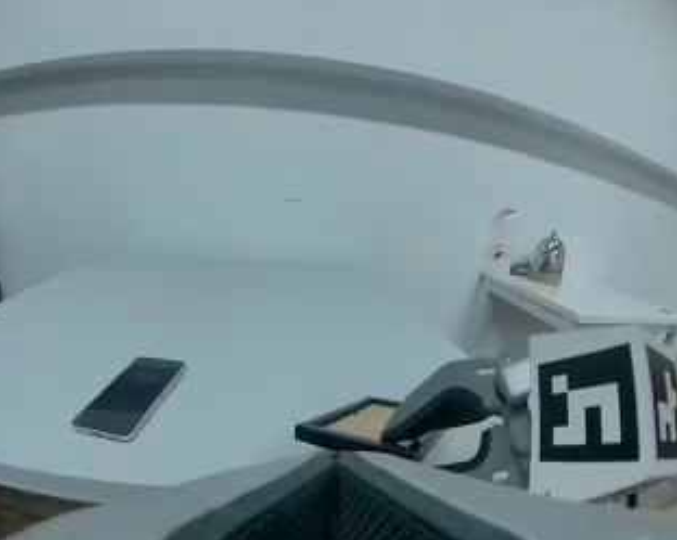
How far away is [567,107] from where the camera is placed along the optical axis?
1.208 metres

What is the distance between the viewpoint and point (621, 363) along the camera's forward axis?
11.5 centimetres

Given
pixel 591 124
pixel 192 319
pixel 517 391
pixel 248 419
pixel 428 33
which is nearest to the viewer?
pixel 517 391

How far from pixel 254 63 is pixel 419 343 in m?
1.157

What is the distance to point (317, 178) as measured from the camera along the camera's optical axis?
1.301 meters

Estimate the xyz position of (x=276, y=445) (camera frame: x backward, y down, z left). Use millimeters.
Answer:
(-321, 190, 67)

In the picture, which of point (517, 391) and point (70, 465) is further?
point (70, 465)

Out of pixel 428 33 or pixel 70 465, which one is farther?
pixel 428 33

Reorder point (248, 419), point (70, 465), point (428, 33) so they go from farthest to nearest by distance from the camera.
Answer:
1. point (428, 33)
2. point (248, 419)
3. point (70, 465)

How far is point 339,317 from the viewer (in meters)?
0.730

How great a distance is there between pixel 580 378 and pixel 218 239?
133.2cm

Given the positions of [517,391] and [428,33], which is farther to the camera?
[428,33]

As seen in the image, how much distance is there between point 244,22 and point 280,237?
81.7 centimetres

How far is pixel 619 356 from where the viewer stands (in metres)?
0.117

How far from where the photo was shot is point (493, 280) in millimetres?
1393

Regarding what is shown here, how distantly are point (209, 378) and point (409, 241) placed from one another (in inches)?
44.07

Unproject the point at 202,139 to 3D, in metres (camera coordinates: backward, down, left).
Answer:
(-1.213, -0.522, 0.531)

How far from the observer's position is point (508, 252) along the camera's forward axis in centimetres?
144.9

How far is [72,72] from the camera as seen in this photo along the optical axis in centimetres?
106.3

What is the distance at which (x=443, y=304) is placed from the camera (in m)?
1.486

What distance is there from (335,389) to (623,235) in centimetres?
200.1

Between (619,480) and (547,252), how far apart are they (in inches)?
60.76

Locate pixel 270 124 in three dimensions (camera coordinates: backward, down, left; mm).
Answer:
(-1234, -575, 266)
